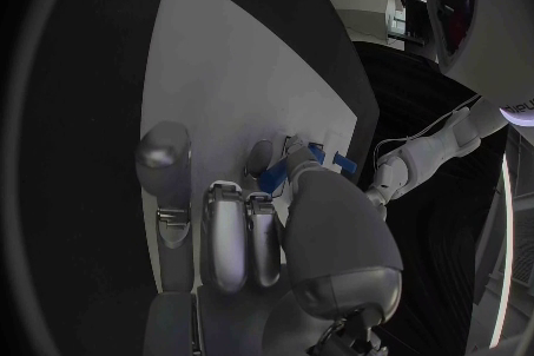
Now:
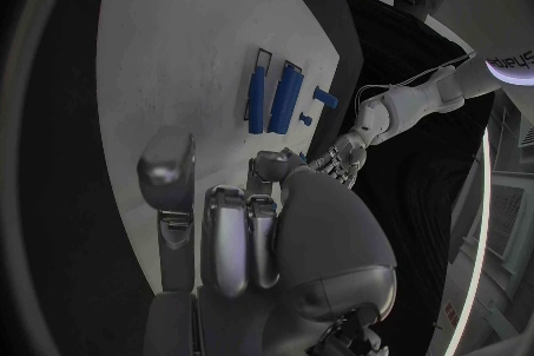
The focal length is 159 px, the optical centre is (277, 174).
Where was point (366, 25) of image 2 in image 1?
[379, 73]
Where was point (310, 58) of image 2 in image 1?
[330, 129]
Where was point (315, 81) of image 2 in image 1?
[334, 148]
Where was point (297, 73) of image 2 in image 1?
[319, 151]
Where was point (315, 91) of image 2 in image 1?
[335, 156]
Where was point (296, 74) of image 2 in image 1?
[318, 152]
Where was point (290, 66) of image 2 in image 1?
[312, 146]
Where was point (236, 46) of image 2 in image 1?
[263, 135]
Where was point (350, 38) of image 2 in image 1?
[366, 97]
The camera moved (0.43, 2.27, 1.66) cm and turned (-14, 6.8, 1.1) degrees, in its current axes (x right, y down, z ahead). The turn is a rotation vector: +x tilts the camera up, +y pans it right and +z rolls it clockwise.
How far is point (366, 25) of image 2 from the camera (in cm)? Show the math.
Same point in image 1: (379, 73)
Lens distortion: too large to triangulate
Estimated depth ≈ 101.1 cm
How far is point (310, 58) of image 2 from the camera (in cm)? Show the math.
Same point in image 1: (330, 129)
Lens distortion: too large to triangulate
Estimated depth ≈ 21.2 cm
